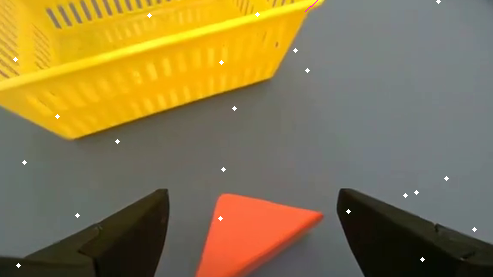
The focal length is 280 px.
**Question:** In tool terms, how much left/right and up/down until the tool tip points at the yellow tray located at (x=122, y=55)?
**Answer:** 5.0 centimeters left and 5.3 centimeters up in the tool frame.

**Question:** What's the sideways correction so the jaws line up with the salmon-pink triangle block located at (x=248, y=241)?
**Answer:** 0.3 centimeters left, roughly.

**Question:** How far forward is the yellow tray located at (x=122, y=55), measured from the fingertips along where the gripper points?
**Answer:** It's 1.7 centimeters.

